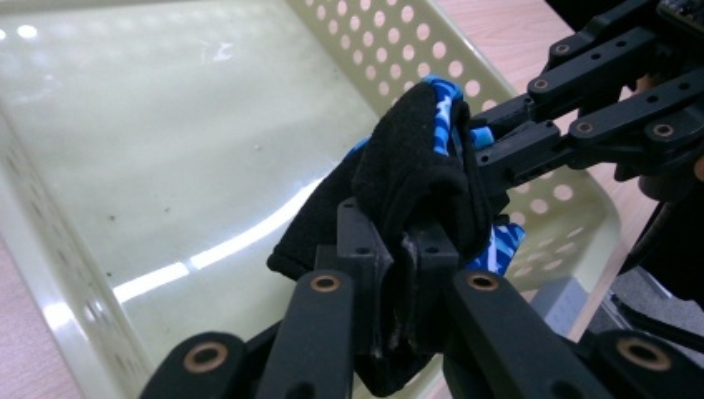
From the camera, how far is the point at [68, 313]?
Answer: 76 mm
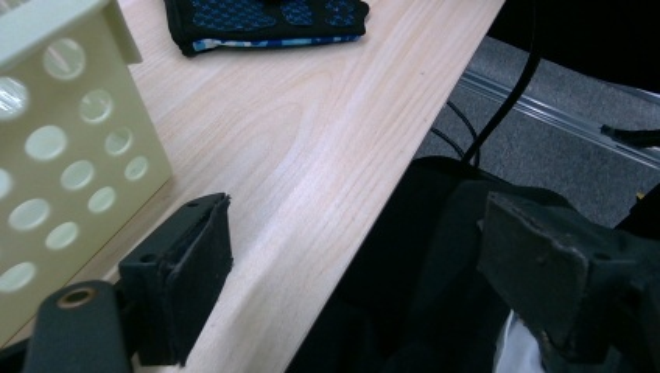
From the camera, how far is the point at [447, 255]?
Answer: 254 mm
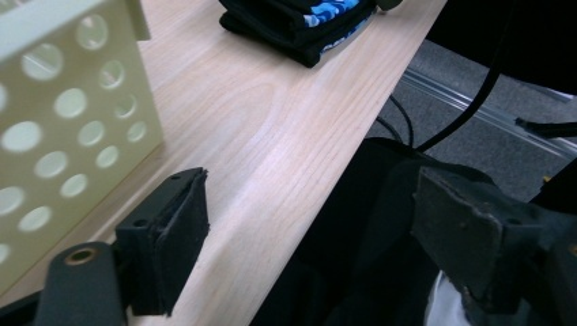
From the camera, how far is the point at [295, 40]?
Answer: 172 mm
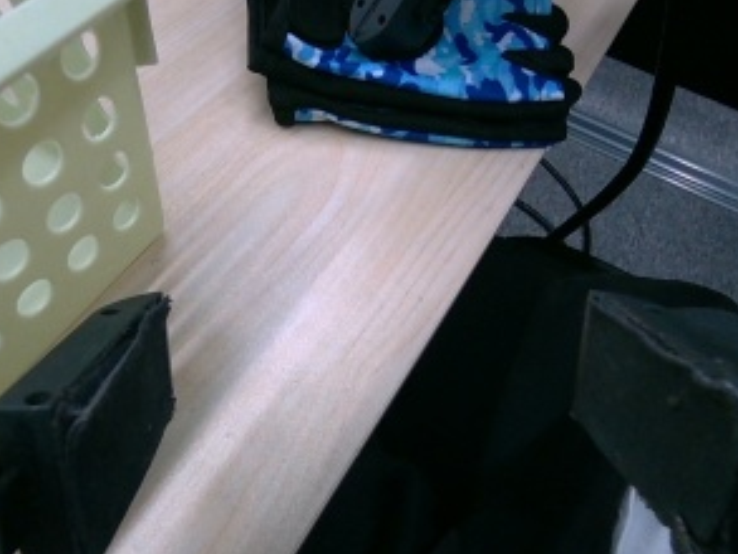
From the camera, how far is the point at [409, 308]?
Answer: 159 mm
